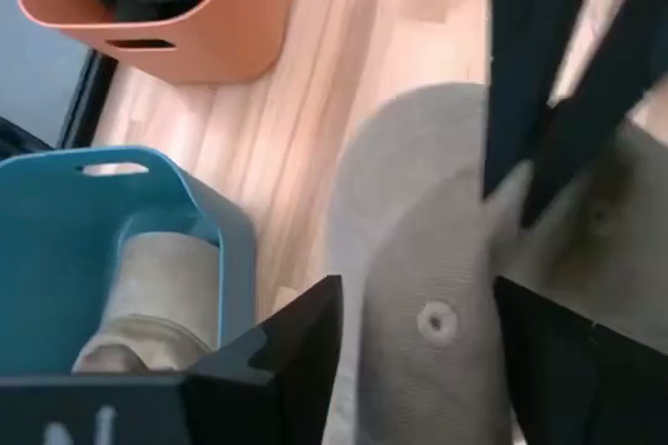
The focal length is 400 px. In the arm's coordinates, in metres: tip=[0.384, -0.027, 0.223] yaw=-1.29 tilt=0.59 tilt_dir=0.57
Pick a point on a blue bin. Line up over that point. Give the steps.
Blue bin: pixel (63, 215)
Going straight down, the gripper lands at: (416, 296)
Gap right in the image ~ -0.315 m
Gap up in the image ~ 0.076 m
Image right, in the arm's axes = (cos(yaw), sin(yaw)) = (cos(-1.29), sin(-1.29)) = (0.277, -0.961)
Image up, in the arm's axes = (-sin(yaw), cos(yaw)) = (0.961, 0.277)
Move = gap right * image right + gap up * image up = -0.315 * (0.277, -0.961) + 0.076 * (0.961, 0.277) = (-0.014, 0.324) m
New position = tip + move = (0.384, -0.027) + (-0.014, 0.324) = (0.370, 0.297) m
Length of the move = sqrt((-0.014)**2 + 0.324**2) = 0.324 m
Lined up before moving (within 0.02 m)? 0.324 >= 0.02, so no
